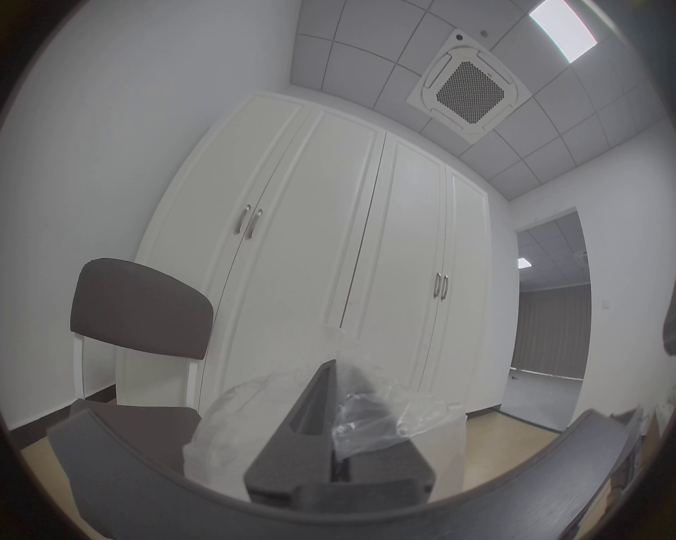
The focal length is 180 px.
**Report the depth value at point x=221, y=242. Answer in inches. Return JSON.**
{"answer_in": 21.2}

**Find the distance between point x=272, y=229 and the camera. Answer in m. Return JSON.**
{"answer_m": 0.588}

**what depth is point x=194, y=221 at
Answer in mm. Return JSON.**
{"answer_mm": 522}

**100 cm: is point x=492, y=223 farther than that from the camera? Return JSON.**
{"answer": true}

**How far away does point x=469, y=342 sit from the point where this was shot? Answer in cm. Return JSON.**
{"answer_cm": 72.8}

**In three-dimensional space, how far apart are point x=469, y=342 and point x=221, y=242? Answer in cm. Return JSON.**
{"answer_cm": 112.3}

